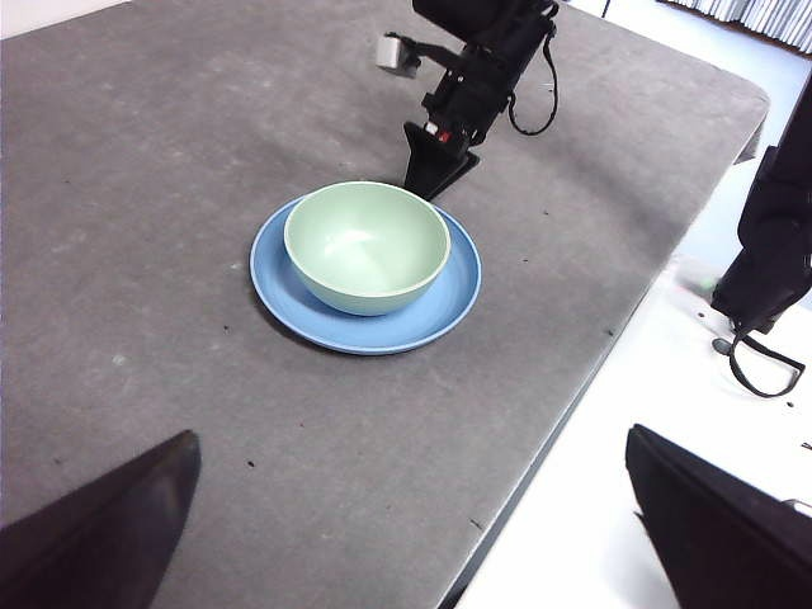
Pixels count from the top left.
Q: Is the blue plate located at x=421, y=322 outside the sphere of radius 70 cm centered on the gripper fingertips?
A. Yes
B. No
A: B
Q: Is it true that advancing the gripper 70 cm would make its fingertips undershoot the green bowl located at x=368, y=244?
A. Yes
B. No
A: B
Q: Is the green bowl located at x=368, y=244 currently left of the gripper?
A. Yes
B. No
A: A
